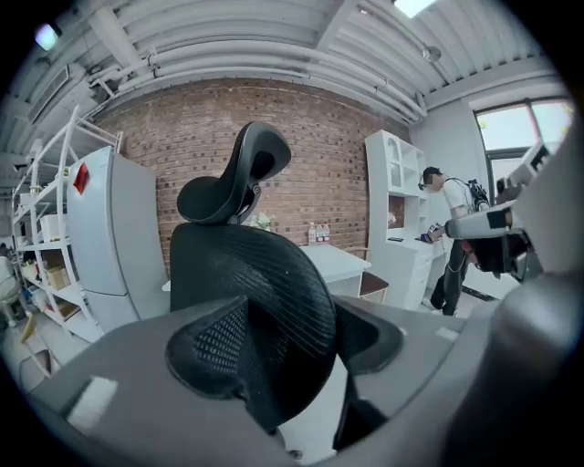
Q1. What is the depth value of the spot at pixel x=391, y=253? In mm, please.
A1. Roughly 1193 mm.

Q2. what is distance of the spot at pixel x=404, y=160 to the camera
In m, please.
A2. Roughly 1.341 m.

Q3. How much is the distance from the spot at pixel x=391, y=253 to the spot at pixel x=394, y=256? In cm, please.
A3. Roughly 5.4 cm.

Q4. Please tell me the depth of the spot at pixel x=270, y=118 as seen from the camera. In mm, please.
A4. Roughly 1106 mm.

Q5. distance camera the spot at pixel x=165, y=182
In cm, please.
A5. Roughly 94.6 cm.

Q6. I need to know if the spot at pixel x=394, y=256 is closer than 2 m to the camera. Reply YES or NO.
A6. YES.

